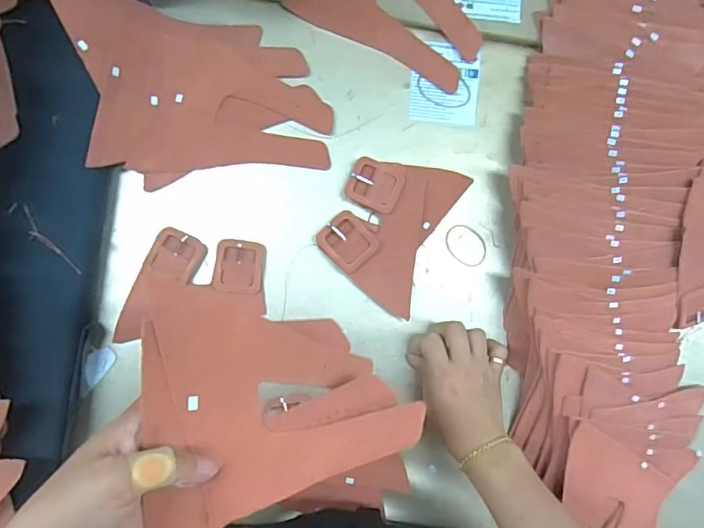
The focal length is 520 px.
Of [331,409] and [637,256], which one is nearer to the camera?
[331,409]

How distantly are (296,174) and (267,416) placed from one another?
11.14 inches

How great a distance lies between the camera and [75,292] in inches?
19.13

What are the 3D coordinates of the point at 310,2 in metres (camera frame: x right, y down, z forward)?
(-0.041, -0.265, 0.531)

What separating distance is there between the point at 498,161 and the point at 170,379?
38.8 cm

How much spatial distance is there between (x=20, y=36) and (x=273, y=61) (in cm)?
22.2

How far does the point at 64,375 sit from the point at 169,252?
142mm

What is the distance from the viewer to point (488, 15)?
1.745 ft

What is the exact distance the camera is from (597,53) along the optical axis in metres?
0.507

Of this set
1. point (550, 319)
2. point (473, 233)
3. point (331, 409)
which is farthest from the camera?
point (473, 233)

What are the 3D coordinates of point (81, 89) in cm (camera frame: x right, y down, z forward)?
(-24.5, -15.8, 48.7)

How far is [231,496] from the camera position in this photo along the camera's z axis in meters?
0.316

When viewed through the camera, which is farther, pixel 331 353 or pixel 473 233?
pixel 473 233

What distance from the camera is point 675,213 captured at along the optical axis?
491mm

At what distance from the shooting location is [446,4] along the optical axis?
1.740ft

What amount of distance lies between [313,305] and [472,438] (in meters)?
0.200

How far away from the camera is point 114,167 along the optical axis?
507 mm

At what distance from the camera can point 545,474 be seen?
517 millimetres

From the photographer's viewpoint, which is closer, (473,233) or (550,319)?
(550,319)

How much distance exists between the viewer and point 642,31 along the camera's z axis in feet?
1.657

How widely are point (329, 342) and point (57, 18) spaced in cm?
37.6

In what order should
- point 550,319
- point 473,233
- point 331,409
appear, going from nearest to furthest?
point 331,409
point 550,319
point 473,233

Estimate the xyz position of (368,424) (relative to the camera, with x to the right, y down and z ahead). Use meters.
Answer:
(0.011, 0.106, 0.344)
